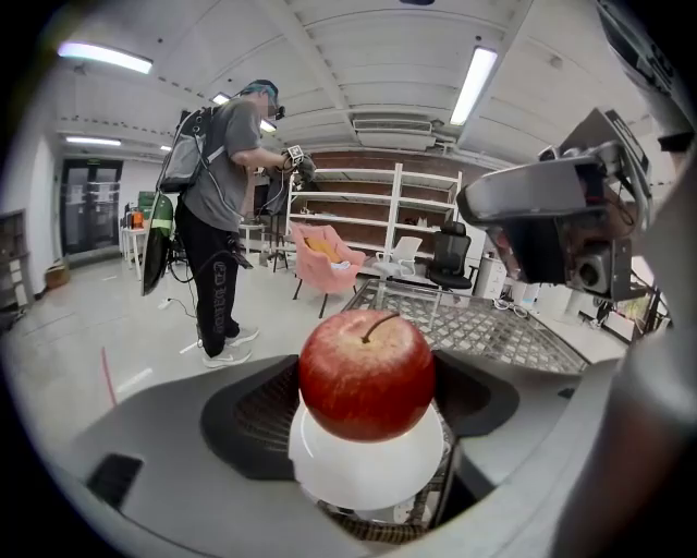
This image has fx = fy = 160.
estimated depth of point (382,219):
9 feet
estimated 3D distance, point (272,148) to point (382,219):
9 feet
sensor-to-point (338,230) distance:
10 feet
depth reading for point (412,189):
8 feet
